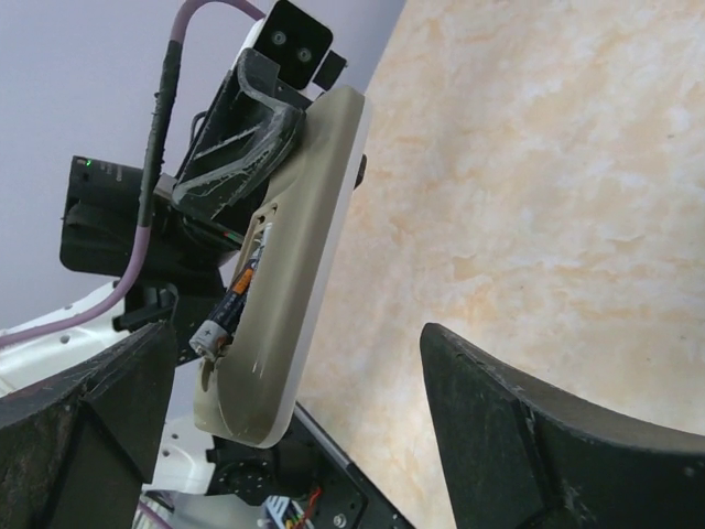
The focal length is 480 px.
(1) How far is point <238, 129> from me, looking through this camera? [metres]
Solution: Approximately 0.234 metres.
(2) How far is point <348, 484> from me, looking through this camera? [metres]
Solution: Approximately 0.508 metres.
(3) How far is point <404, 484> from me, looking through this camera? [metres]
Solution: Approximately 0.471 metres.
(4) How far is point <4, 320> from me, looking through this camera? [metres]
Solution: Approximately 0.600 metres.
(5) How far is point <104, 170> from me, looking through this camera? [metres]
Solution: Approximately 0.275 metres.
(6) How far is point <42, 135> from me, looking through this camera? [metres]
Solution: Approximately 0.573 metres.
